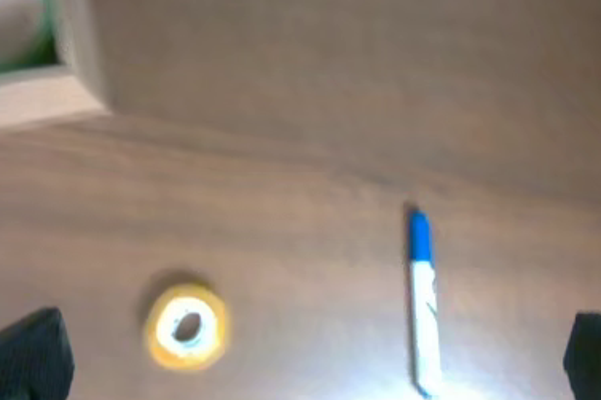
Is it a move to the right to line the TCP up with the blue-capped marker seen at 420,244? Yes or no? Yes.
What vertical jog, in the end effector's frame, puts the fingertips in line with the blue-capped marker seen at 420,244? Down: 17.2 centimeters.
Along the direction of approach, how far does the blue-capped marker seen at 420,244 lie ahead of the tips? About 27.1 centimeters.
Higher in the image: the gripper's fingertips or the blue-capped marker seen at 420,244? The blue-capped marker seen at 420,244.
